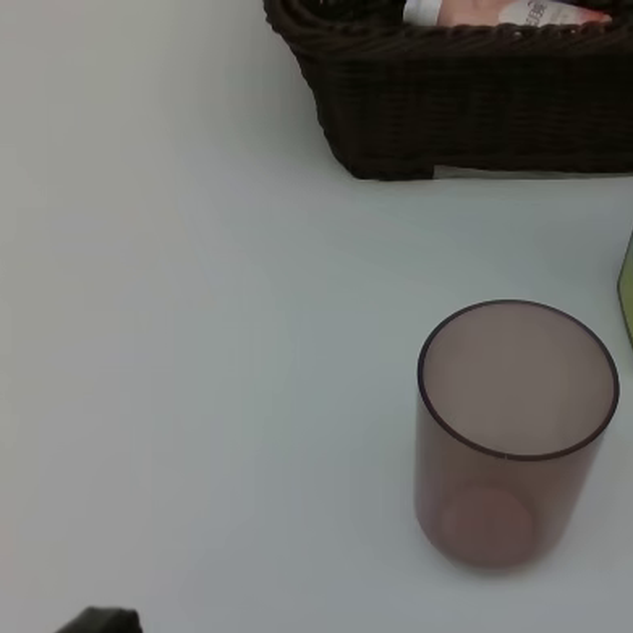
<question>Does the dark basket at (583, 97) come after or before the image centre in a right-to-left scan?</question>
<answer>Before</answer>
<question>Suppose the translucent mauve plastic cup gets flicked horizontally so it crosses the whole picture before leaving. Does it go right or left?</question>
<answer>Left</answer>
